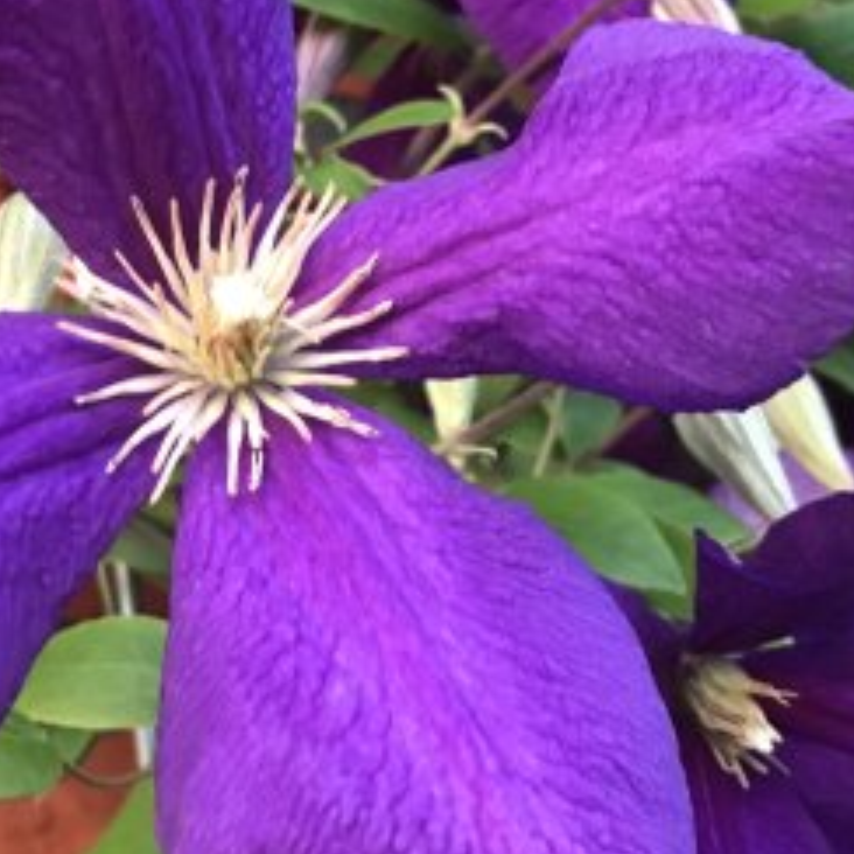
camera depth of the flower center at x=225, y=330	30.5 cm
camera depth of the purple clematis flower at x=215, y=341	30.7 cm
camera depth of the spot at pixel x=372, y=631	28.8 cm
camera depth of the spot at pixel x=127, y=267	31.1 cm
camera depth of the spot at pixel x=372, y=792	27.6 cm
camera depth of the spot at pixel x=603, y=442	39.1 cm
